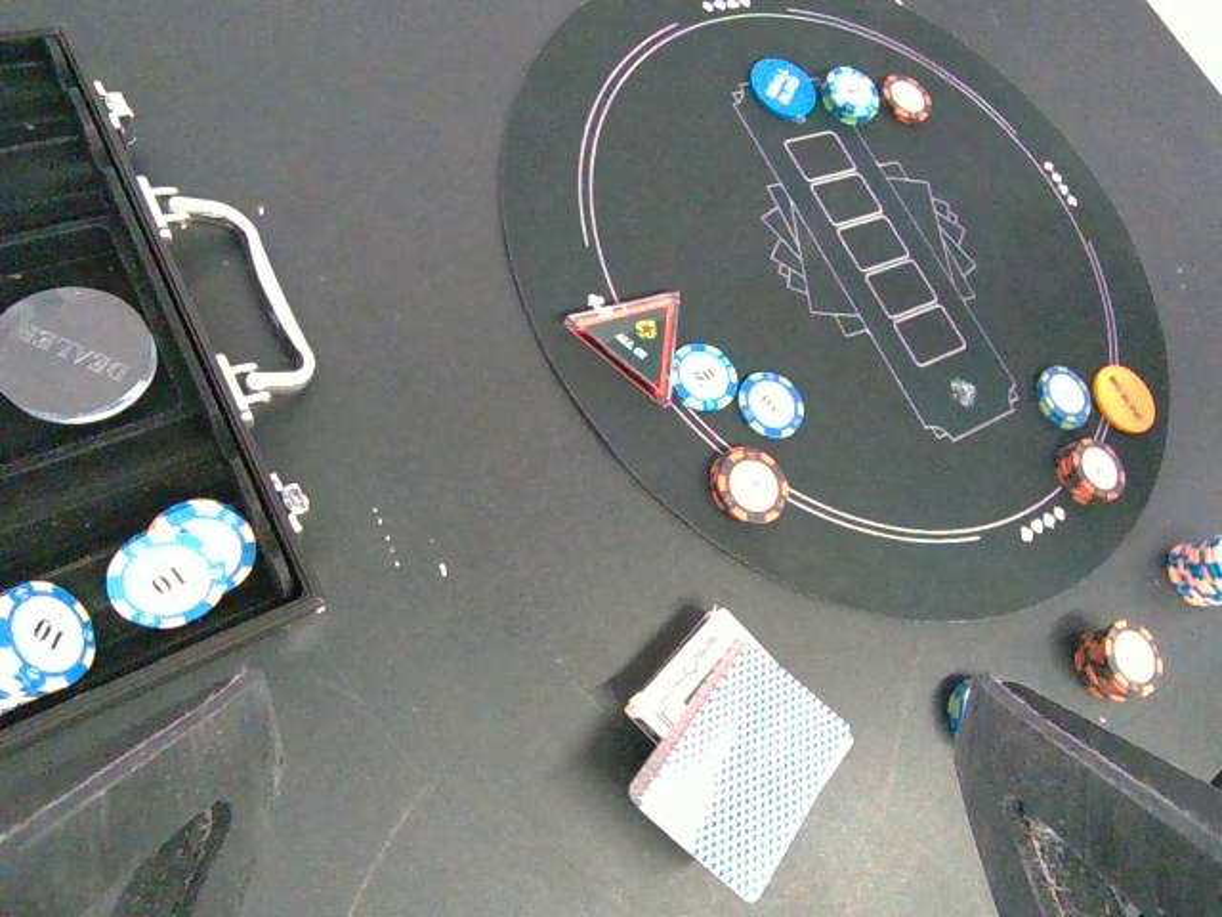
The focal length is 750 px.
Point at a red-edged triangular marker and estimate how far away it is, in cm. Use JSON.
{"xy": [634, 333], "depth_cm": 40.8}
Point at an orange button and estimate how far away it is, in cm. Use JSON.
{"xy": [1121, 396], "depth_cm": 50.2}
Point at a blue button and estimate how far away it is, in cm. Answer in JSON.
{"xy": [783, 86], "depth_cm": 50.5}
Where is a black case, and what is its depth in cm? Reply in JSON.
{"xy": [83, 488], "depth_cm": 29.9}
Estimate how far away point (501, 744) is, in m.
0.327
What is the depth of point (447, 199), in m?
0.409
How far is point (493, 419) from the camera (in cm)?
37.6
